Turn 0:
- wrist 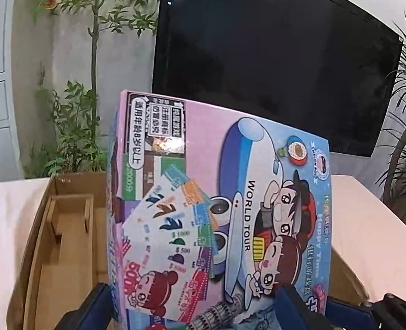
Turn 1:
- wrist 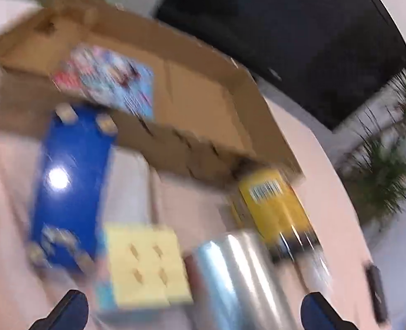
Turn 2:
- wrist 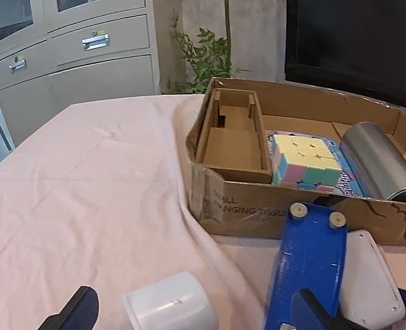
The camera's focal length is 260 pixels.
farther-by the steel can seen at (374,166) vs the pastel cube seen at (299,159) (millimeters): 48
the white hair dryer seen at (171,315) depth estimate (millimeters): 139
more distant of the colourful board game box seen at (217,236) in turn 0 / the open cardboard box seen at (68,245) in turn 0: open cardboard box
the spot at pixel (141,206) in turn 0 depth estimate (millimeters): 83
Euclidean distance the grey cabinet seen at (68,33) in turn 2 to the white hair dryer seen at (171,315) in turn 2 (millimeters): 957
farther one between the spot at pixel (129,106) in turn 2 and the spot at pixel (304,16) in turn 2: spot at pixel (304,16) in turn 2
